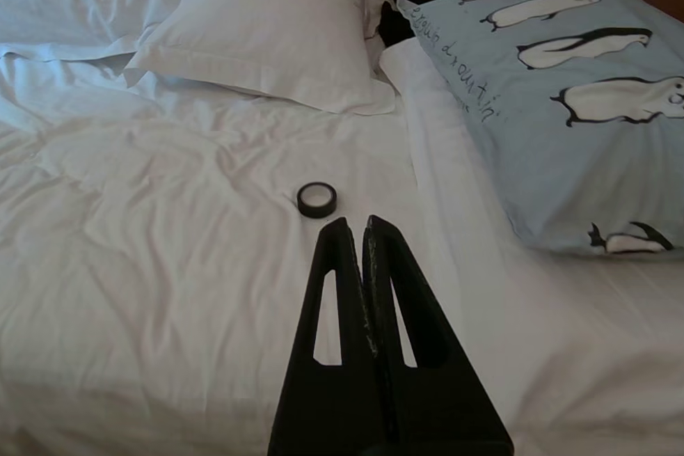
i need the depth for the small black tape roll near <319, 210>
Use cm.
The depth is 60.4 cm.
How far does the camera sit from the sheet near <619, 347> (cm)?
It's 36.5 cm away.
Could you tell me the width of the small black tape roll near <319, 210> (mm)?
Somewhere near 55 mm.
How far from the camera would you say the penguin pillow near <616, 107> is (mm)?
I'd say 399 mm.
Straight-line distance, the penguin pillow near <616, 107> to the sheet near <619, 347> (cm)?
I'd say 21.3 cm.
